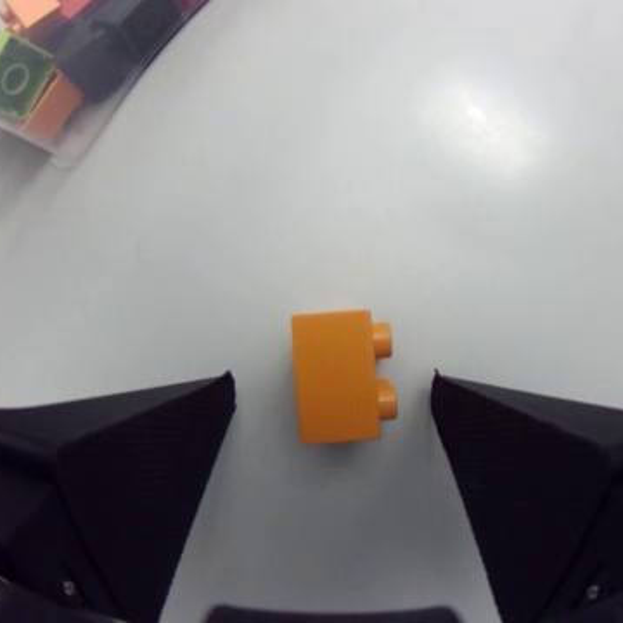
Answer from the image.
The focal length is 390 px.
**Quick question, how long is the small orange plastic duplo brick at x=334, y=376? Report lengths in centimeters.**
3.2

**Give your best guess for how wide the small orange plastic duplo brick at x=334, y=376 is. Report lengths in centimeters.**
1.9

